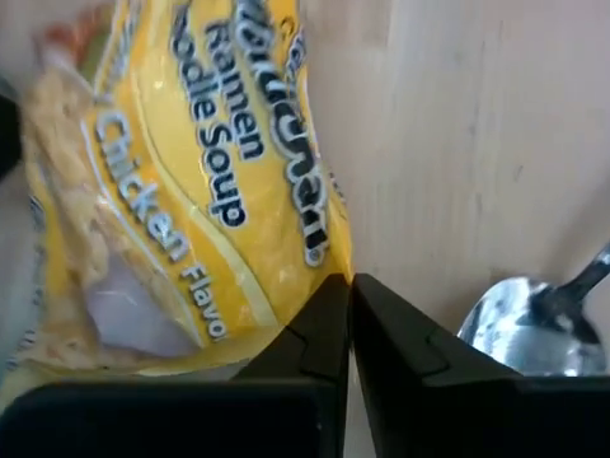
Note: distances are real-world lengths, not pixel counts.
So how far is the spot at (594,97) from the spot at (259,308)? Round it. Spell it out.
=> Five inches.
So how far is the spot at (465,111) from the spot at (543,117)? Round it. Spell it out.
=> One inch.
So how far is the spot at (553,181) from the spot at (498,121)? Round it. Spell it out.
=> One inch.
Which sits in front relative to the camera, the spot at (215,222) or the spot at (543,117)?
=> The spot at (215,222).
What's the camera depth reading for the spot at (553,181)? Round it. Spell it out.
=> Five inches.
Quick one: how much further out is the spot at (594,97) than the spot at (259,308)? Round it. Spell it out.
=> One inch.
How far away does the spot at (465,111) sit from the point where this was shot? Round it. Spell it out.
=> Six inches.
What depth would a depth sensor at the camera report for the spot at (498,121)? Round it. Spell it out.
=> Six inches.
